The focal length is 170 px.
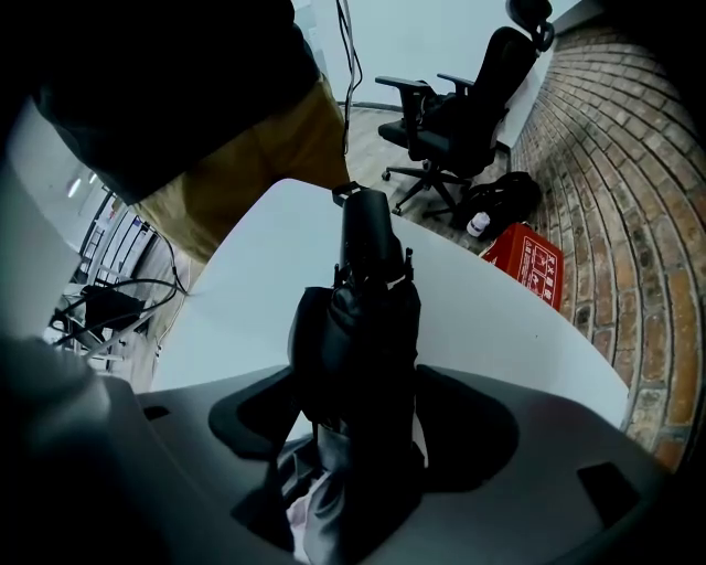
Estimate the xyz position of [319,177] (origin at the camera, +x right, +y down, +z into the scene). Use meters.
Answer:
(-0.071, -0.208, 0.295)

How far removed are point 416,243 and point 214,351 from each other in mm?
201

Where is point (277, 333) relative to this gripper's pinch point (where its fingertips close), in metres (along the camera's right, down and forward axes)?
(-0.053, -0.013, 0.012)

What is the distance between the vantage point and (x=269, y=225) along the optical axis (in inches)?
5.94

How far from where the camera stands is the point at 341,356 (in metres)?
0.075

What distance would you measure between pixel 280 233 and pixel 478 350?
0.189 metres

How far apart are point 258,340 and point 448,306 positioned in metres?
0.146

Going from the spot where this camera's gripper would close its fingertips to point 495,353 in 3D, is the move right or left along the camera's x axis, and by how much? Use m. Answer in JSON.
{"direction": "right", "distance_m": 0.108}

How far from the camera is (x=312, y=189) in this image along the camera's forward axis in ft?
0.525

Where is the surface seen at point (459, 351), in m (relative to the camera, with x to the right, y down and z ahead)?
(0.071, 0.048, 0.099)

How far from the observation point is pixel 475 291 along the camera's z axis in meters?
0.109

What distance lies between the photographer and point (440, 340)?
10.3cm

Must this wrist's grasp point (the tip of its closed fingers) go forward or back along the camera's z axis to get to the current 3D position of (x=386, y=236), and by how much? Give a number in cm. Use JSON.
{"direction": "back", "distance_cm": 3.0}

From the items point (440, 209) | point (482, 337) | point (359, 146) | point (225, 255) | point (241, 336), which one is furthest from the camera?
point (359, 146)

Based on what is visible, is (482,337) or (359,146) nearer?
(482,337)

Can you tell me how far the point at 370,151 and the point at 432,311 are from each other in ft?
5.361

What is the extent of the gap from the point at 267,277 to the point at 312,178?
0.252 meters

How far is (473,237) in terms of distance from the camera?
870mm

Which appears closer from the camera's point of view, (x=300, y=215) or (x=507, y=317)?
(x=507, y=317)

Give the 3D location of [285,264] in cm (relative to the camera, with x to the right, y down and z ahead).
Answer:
(-6.0, -1.5, 13.5)

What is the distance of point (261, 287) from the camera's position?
0.431 feet

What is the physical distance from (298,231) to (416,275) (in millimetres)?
108

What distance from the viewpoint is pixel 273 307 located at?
12.5 cm

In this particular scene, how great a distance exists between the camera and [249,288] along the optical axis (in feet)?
0.436

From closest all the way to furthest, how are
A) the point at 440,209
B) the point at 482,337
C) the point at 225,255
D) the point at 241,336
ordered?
the point at 482,337 < the point at 241,336 < the point at 225,255 < the point at 440,209

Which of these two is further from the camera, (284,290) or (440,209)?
(440,209)

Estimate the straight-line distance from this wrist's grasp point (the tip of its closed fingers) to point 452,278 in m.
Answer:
0.097
